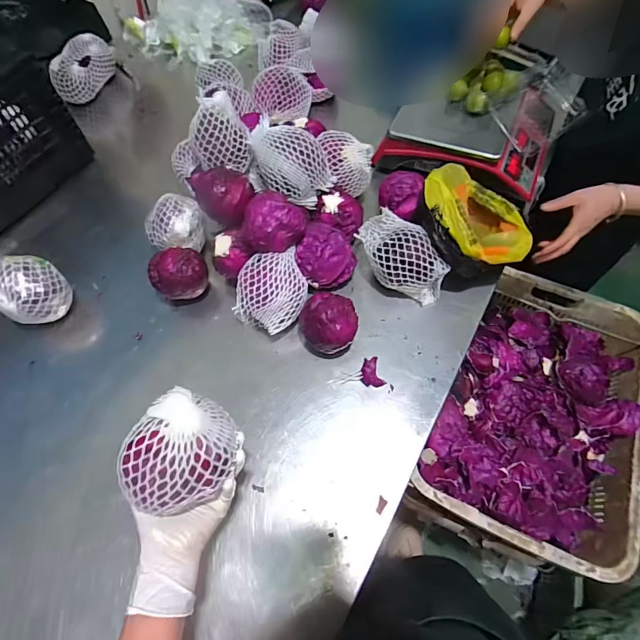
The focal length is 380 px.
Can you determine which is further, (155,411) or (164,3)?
(164,3)

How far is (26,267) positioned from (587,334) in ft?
4.08

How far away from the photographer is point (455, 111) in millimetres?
782

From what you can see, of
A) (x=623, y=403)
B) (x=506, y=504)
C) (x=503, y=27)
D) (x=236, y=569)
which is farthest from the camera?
(x=623, y=403)

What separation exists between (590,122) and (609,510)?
76.2 centimetres

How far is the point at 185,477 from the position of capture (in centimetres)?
36.5

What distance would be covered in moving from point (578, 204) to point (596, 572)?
63.1cm

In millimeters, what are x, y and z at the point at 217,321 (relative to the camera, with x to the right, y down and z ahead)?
(-183, 2, 687)

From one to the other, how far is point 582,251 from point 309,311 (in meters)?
0.81

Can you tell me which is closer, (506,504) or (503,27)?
(503,27)

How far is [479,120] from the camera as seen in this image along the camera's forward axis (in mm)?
759

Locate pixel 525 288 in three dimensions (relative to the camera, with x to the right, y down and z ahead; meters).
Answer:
(0.523, -0.080, 0.973)

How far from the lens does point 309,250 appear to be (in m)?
0.64

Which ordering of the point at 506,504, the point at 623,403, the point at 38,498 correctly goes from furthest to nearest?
the point at 623,403
the point at 506,504
the point at 38,498

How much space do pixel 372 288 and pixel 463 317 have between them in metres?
0.17

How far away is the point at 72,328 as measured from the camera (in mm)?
692

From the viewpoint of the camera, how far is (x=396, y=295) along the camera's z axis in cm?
70.4

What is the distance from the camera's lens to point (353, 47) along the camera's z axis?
0.90 metres

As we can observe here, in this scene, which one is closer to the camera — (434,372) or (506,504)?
(434,372)

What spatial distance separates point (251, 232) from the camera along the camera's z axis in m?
0.59

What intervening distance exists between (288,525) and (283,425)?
137 millimetres

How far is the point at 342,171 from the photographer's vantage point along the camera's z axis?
706mm

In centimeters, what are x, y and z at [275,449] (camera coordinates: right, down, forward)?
(-6.6, 19.4, 57.1)
